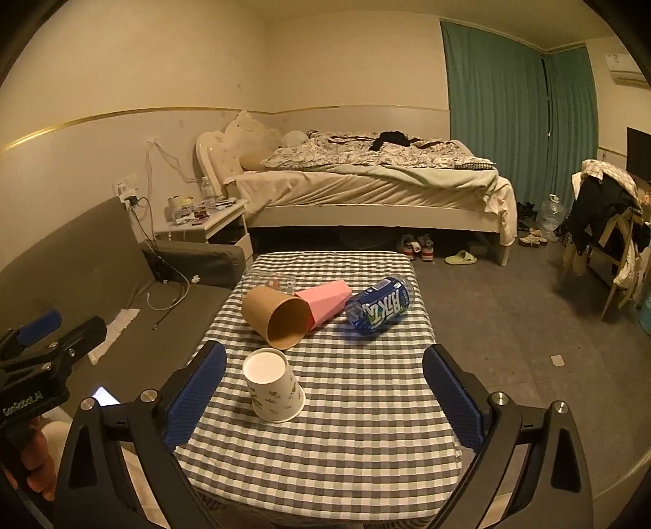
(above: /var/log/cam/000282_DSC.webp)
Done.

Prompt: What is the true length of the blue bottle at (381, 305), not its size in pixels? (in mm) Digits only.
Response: 119

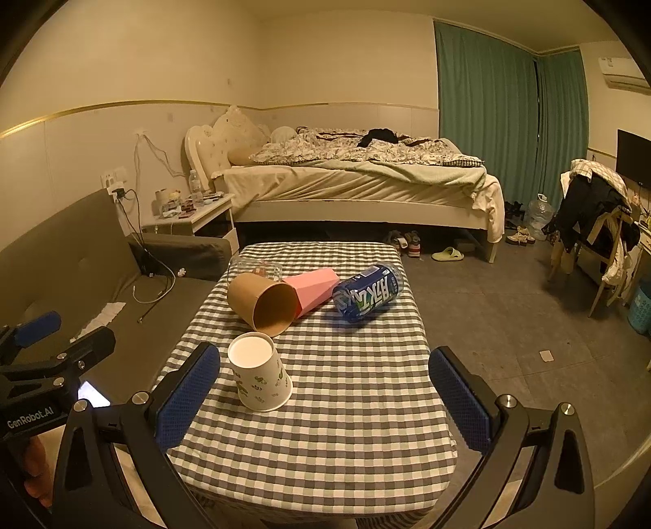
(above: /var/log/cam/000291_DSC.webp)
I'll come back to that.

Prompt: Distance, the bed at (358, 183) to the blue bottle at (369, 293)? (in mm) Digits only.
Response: 1198

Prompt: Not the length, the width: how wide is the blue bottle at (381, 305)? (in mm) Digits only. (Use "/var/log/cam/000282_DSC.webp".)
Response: 63

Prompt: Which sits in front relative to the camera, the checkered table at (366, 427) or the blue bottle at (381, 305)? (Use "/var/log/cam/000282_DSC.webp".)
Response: checkered table

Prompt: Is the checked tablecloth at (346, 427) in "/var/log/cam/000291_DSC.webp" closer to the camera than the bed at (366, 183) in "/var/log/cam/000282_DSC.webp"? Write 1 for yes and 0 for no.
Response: 1

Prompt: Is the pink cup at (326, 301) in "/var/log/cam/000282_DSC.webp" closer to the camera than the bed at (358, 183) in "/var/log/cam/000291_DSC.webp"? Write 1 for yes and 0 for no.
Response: 1

